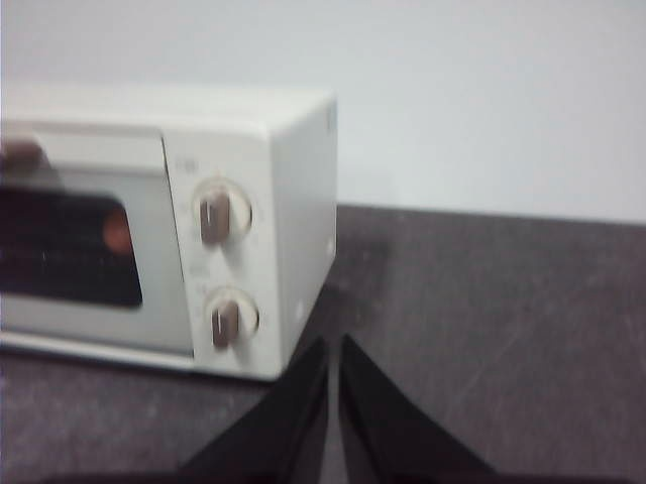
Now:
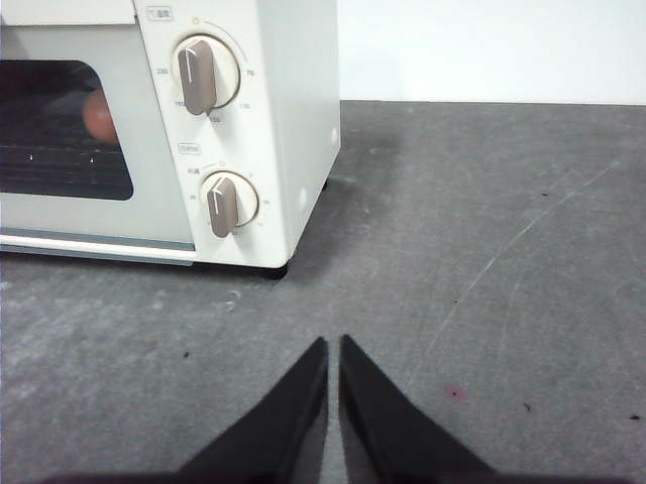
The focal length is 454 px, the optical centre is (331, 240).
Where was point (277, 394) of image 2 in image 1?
on the gripper
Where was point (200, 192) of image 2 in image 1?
[205, 308]
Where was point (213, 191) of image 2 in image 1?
[218, 310]
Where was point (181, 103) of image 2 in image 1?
[197, 235]
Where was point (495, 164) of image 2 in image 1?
[479, 276]
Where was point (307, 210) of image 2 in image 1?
[303, 320]
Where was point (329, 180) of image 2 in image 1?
[324, 287]
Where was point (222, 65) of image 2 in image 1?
[237, 207]
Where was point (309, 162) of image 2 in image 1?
[306, 277]
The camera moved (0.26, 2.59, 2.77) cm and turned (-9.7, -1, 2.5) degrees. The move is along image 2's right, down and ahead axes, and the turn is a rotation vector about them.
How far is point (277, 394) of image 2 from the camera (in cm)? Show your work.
Same point in image 1: it moves with the camera, so can't triangulate
Depth ≈ 8.8 cm
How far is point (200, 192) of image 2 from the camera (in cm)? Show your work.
Same point in image 1: (205, 308)
Lens distortion: small
With the camera's turn undone = (205, 308) rotated by (9.7, 1, -2.5) degrees = (216, 236)
Parallax in y = 236 - 192 = 44 px
Pixels from centre = 236 - 240 = -4 px
Depth = (focal length · move down - pixels from centre · move ahead) / parallax = (454 · 2.59 - (-4) · 2.77) / 44 = (1175.86 - (-11.08)) / 44 = 1186.94 / 44 = 27.0 cm
